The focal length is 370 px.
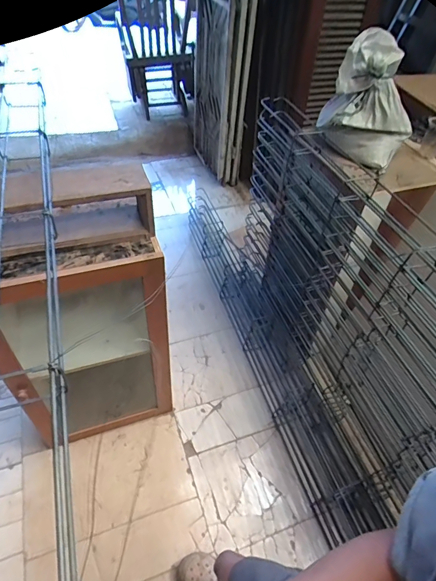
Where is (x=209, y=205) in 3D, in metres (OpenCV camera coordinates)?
(-0.055, -0.563, 2.467)

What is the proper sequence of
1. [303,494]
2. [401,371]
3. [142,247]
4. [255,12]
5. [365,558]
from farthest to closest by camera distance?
[255,12] → [303,494] → [401,371] → [142,247] → [365,558]

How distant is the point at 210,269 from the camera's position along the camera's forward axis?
2290 millimetres

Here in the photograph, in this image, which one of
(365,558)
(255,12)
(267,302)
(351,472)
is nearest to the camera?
(365,558)

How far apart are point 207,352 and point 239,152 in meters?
1.630

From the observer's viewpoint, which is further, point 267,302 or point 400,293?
point 267,302

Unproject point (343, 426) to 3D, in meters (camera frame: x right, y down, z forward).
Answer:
(0.485, 0.526, 1.449)

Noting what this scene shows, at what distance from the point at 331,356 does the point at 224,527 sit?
2.454ft

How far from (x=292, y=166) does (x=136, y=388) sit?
1.106m

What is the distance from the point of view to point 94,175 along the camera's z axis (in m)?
0.976

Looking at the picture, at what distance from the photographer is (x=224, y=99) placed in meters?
2.556

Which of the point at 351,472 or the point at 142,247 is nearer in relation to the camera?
the point at 142,247

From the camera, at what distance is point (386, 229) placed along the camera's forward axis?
101.9 cm

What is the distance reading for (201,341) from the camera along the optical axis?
191.0 centimetres

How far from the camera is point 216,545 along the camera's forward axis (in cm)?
132.3

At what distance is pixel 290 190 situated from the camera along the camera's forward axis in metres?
1.440

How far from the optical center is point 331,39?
233.5cm

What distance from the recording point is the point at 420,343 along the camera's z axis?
3.208ft

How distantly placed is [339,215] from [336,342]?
0.494m

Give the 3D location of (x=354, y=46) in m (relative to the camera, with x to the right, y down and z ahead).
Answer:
(0.465, -0.832, 1.270)

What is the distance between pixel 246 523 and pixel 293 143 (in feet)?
4.683

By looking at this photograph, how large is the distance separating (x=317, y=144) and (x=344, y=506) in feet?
4.122

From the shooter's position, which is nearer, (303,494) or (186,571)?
(186,571)
